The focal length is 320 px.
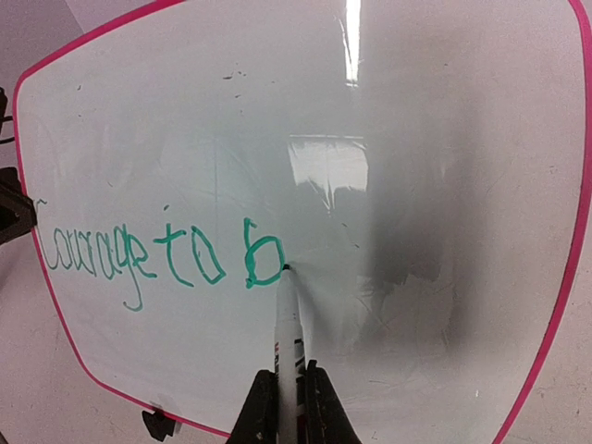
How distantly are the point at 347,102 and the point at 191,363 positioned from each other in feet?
0.567

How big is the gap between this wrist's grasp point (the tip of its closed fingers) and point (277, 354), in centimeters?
1.1

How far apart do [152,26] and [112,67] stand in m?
0.033

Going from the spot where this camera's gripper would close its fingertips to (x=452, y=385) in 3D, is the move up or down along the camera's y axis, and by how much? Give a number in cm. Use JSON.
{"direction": "down", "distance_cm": 3.2}

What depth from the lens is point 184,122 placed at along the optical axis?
134mm

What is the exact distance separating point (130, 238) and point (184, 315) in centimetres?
5.3

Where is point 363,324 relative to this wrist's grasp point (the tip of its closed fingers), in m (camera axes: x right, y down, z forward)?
(0.032, -0.005, 0.044)

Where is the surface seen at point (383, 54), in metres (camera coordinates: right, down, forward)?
(0.034, -0.062, 0.102)

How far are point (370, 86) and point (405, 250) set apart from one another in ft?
0.213

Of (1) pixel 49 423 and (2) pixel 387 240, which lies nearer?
(2) pixel 387 240

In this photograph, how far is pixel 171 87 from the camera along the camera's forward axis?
0.427 feet

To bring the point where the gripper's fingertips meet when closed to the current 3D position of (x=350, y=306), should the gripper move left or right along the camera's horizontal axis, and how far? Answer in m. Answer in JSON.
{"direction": "right", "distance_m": 0.025}

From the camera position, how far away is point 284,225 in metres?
0.135

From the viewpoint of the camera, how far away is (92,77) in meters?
0.141

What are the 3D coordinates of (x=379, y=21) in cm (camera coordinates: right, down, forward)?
(3.3, -7.4, 9.8)

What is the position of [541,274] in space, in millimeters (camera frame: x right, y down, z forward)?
(108, 22, 106)

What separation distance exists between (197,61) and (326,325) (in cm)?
13.3

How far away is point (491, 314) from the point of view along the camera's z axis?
11.8 centimetres

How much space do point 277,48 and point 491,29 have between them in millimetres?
83

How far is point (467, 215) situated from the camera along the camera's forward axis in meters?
0.111

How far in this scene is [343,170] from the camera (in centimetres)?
12.0

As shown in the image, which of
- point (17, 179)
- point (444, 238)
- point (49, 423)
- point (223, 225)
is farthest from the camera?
point (49, 423)

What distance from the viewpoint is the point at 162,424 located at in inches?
8.43

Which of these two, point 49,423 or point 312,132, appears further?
point 49,423

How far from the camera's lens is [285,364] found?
3.49 inches

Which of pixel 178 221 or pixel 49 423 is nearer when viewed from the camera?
pixel 178 221

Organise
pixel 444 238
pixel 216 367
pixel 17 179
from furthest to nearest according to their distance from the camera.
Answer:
1. pixel 17 179
2. pixel 216 367
3. pixel 444 238
